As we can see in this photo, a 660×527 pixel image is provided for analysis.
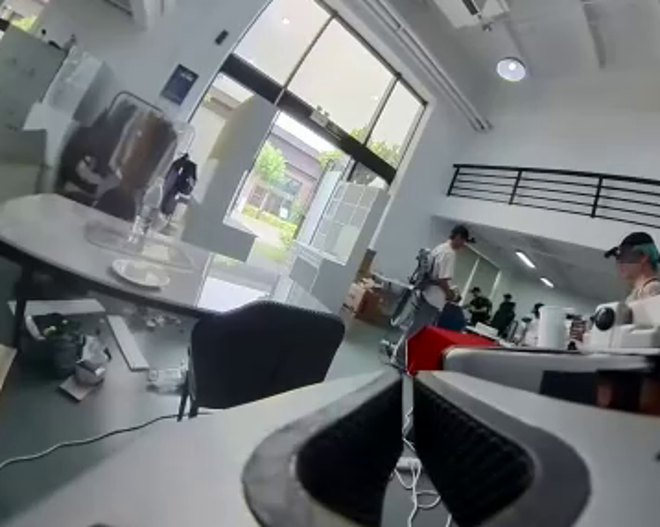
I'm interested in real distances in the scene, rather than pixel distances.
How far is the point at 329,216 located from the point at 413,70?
3.34 m

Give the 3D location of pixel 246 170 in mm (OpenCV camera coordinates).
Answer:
(-776, -814, 2445)

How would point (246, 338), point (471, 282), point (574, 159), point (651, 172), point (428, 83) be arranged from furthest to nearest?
point (471, 282)
point (428, 83)
point (574, 159)
point (651, 172)
point (246, 338)

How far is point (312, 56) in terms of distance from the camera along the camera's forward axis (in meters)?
3.89

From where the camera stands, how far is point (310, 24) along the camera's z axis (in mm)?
3684

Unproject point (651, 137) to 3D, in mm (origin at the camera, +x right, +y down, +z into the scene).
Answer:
(5013, -1952, 2213)

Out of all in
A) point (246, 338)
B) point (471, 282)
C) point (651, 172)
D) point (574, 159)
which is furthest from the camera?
point (471, 282)

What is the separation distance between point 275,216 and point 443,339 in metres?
3.92

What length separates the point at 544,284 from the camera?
568.1 cm

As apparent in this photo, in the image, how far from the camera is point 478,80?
4.94m

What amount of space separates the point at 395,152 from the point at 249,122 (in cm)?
362.7

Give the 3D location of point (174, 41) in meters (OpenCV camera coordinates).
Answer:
(-2.127, -2.636, 2.776)

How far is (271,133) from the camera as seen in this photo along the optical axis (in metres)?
4.25

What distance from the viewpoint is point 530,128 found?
4149mm

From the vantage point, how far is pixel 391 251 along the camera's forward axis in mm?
5297

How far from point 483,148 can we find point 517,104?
51.64 inches

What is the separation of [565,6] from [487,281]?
6244 millimetres

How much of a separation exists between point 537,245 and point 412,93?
405.4 cm

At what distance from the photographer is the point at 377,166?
5.00m

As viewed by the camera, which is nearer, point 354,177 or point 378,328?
point 378,328

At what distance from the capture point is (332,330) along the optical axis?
82.7 centimetres

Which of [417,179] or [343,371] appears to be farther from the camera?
[417,179]

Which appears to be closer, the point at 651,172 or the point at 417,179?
the point at 651,172
